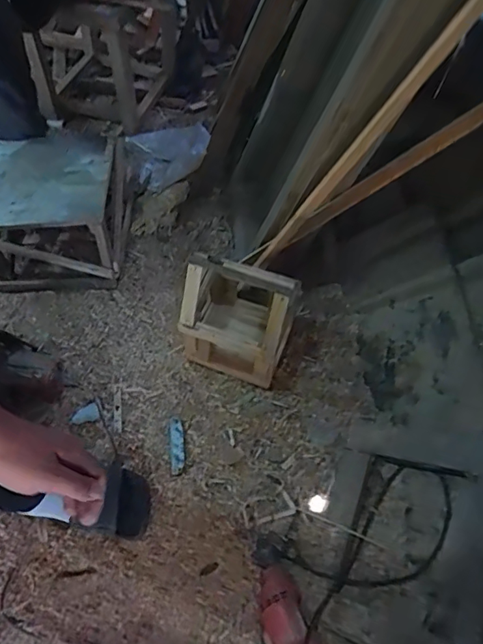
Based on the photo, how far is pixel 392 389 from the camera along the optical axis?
3.521 feet

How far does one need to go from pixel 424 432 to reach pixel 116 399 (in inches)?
24.50

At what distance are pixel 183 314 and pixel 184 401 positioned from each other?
8.82 inches

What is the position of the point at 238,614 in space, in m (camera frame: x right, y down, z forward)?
(-0.007, 0.499, 0.863)

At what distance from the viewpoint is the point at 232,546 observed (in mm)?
915

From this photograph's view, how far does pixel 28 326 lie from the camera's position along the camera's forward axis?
1.190 metres

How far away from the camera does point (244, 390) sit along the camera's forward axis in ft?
3.596

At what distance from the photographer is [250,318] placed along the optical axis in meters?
1.128

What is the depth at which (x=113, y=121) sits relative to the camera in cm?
160.3

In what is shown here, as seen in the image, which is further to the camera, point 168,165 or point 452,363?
point 168,165

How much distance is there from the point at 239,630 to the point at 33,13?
145.3cm

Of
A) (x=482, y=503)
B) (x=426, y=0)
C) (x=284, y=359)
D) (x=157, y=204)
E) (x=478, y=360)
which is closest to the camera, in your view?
(x=426, y=0)

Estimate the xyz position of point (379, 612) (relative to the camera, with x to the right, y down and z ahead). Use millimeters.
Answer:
(218, 463, 825)

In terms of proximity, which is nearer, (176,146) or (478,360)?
(478,360)

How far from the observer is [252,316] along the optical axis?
1.127m

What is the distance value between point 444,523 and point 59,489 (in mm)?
688

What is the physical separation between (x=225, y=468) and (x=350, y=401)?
0.300 meters

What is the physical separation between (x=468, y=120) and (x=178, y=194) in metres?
0.788

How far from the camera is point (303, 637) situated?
79.2 centimetres

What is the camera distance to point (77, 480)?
0.459m

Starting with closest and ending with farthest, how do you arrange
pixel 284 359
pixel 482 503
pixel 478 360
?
pixel 482 503, pixel 478 360, pixel 284 359

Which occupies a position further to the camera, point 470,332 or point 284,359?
point 284,359

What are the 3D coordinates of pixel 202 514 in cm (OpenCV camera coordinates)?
(-7.5, 36.1, 93.9)
